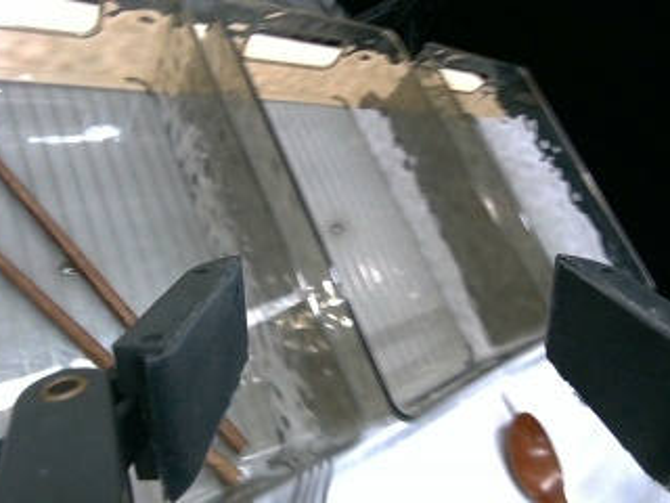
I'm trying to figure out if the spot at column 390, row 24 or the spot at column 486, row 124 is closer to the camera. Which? spot at column 486, row 124
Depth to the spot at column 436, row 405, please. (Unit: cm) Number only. 21.6
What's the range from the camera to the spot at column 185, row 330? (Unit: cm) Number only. 7.1
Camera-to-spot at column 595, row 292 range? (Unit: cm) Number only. 8.1
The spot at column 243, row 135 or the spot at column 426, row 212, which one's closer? spot at column 243, row 135
